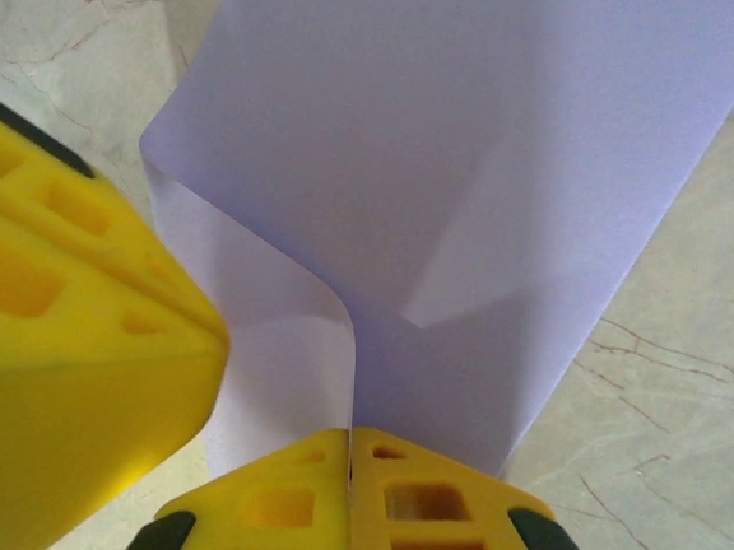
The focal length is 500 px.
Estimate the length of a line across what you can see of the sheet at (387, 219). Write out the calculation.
True size ≈ 9.9 cm
Edges: (154, 219), (660, 219)
Size in pixels = 660 - 154 = 506 px
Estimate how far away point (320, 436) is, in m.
0.087
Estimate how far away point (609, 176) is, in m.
0.076
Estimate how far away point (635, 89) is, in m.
0.075
